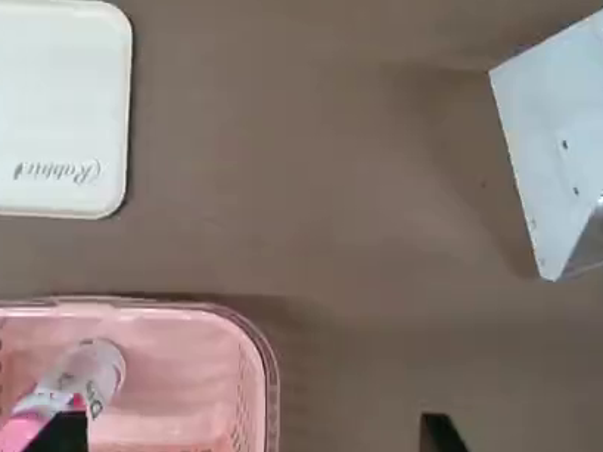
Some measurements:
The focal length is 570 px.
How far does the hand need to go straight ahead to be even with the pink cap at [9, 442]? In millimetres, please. 220 millimetres
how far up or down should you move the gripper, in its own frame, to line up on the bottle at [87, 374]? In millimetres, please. down: 113 millimetres
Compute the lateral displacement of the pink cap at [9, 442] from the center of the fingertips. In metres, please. left: 0.189 metres
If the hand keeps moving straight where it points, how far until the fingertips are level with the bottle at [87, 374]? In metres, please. 0.326 metres
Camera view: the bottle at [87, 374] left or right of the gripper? left
